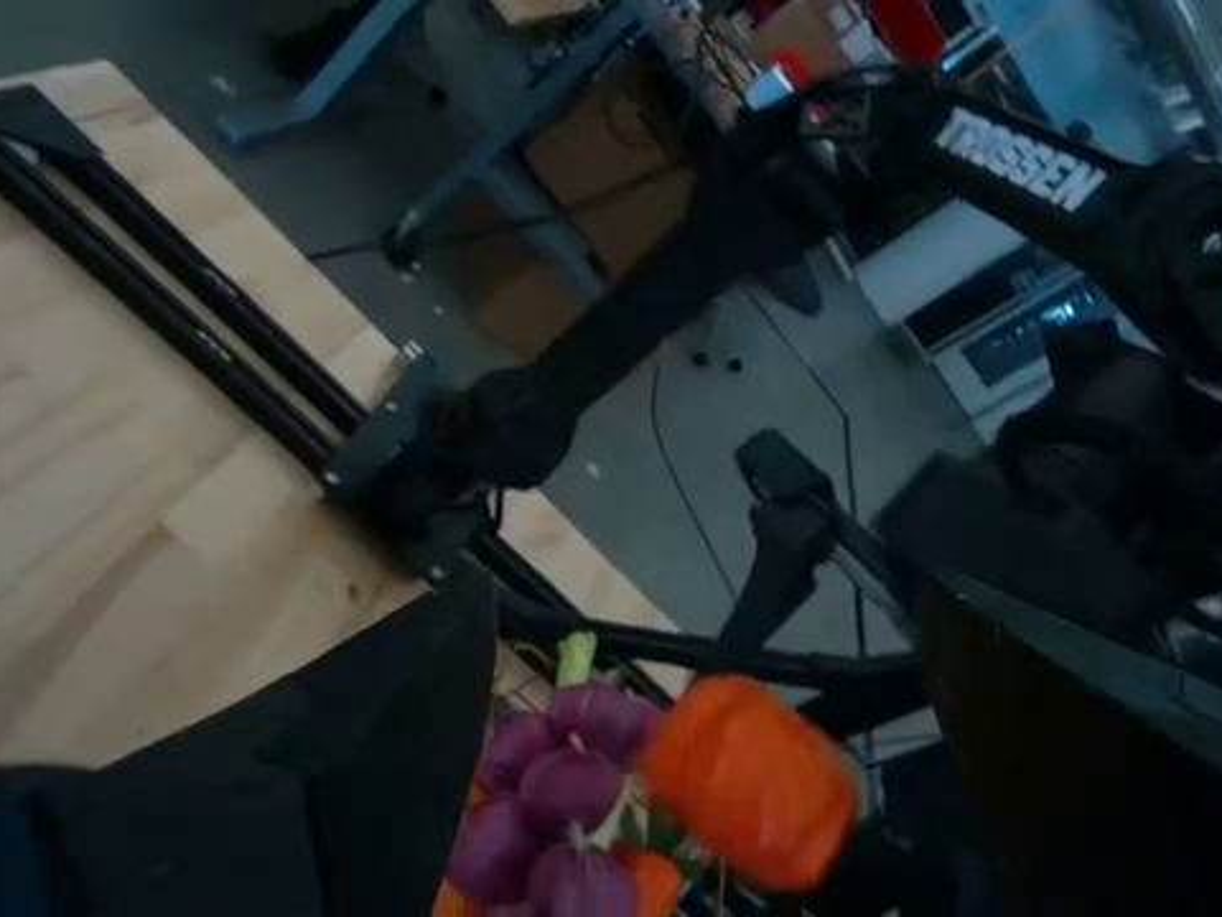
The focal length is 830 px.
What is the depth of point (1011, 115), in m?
0.390
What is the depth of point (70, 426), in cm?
49.1
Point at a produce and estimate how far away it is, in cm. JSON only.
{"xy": [747, 773], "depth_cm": 31.1}
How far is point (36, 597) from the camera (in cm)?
43.3
